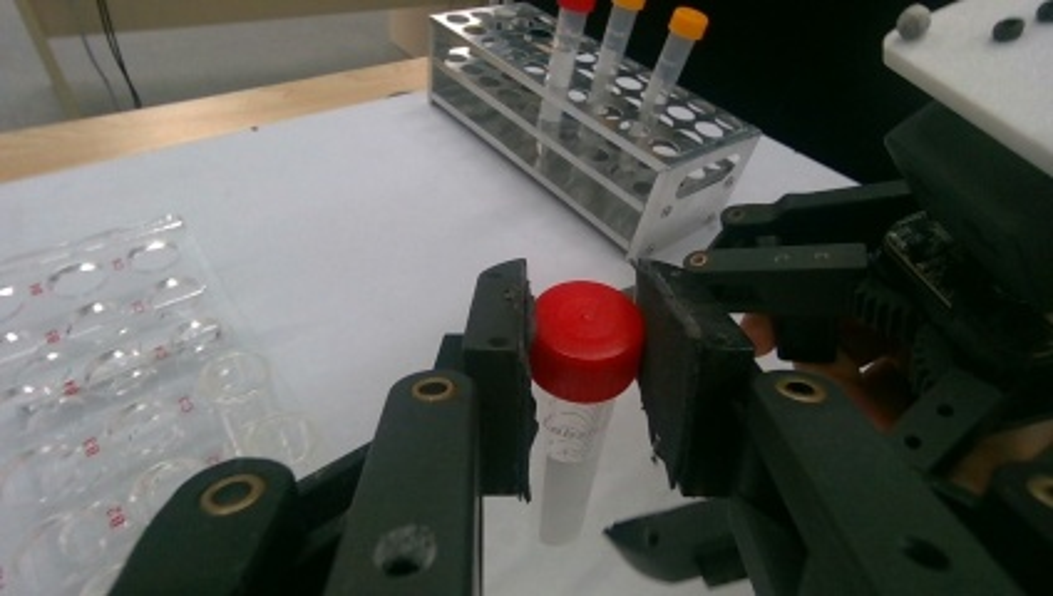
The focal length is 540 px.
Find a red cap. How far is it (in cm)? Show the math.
Location: (587, 348)
Opposite edges: (587, 281), (587, 401)
Span in pixels = 401 - 281 = 120 px
Real span ≈ 2.2 cm
Distance from the camera = focal length · real span / span in pixels = 540 · 2.2 / 120 = 9.9 cm
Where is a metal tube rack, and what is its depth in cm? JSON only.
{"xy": [644, 180], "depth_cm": 32.5}
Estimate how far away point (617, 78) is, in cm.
37.6
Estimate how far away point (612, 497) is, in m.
0.235
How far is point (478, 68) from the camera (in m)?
0.410
